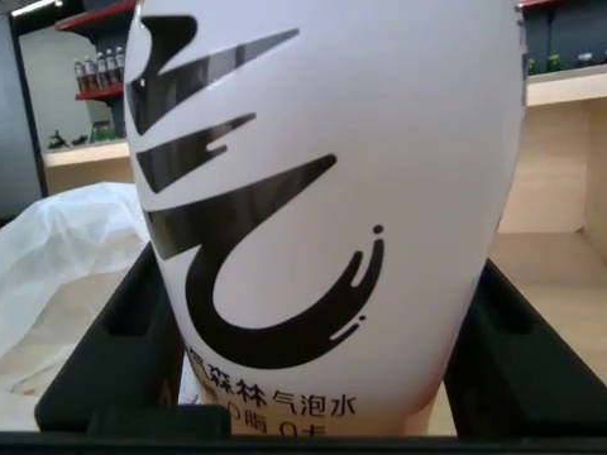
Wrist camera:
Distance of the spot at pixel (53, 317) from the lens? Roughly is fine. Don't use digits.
Four hundred thirty-two millimetres.
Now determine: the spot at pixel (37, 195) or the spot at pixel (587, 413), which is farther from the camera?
The spot at pixel (37, 195).
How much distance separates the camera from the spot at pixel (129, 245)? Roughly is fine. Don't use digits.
Four hundred sixty millimetres.
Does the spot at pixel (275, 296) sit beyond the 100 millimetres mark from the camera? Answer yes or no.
No.
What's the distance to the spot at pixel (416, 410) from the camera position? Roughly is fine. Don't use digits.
Ninety millimetres.
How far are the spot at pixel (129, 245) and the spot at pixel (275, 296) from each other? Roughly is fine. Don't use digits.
Four hundred thirty-seven millimetres.
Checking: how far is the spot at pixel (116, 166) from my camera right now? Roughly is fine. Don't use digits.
Six hundred ten millimetres.
